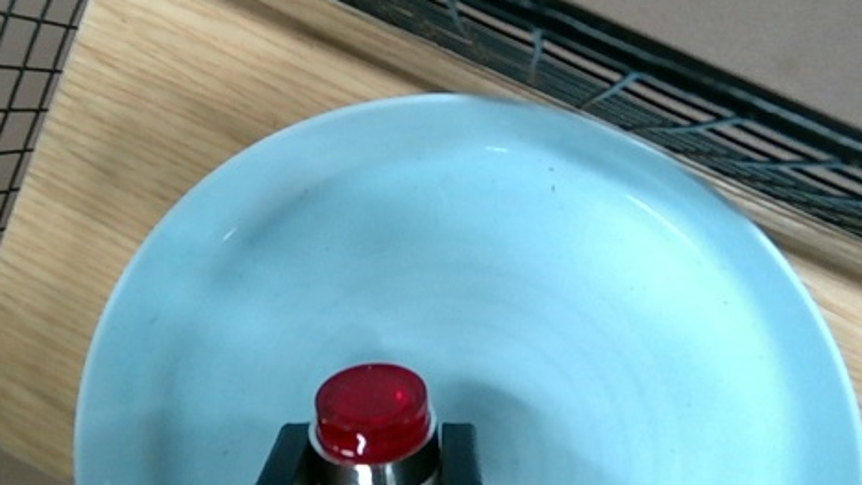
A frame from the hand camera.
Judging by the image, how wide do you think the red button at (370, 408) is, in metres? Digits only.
0.022
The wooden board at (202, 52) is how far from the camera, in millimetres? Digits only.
185
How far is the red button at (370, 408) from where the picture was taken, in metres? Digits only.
0.136
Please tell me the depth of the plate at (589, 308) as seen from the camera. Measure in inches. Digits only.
7.0
